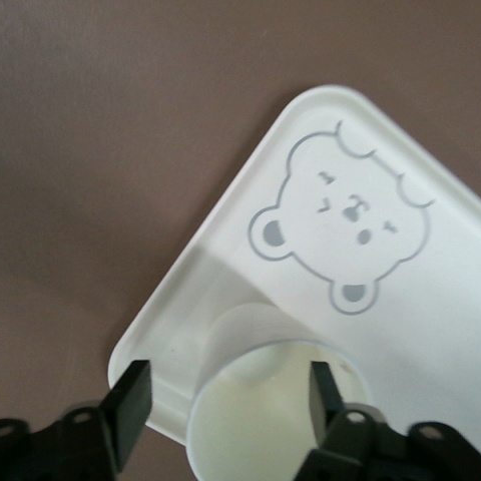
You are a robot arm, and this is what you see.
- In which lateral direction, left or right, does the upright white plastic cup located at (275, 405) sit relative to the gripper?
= right
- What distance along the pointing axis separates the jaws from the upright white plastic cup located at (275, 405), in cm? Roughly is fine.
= 5
